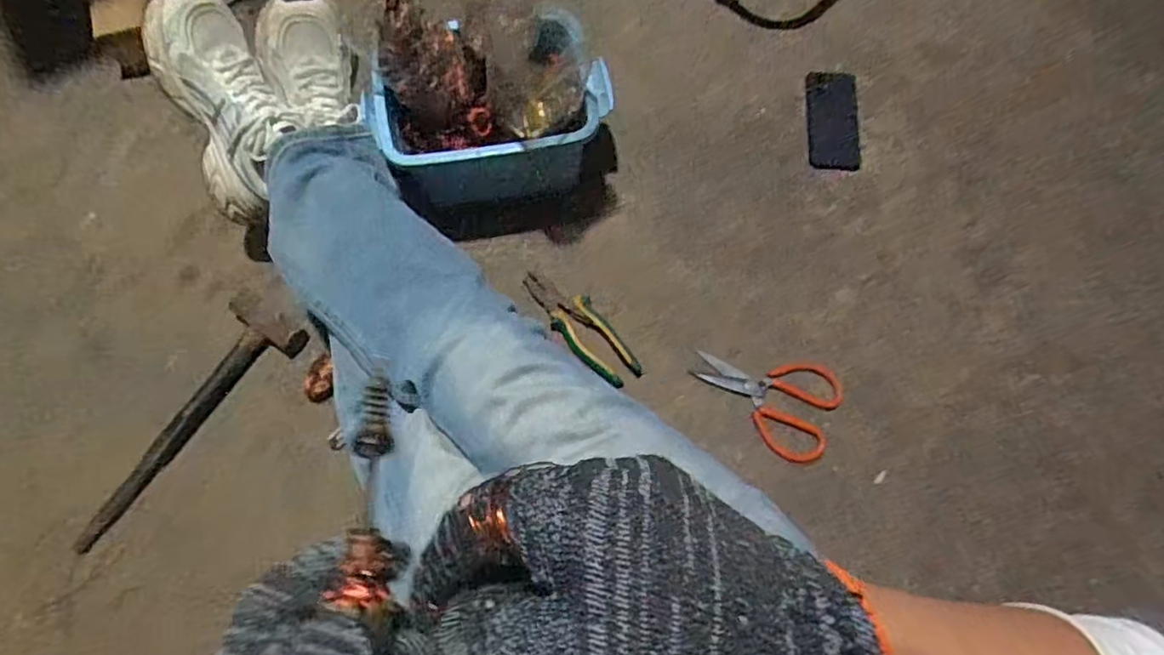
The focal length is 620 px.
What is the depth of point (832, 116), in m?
0.86
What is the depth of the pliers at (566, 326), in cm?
81.7
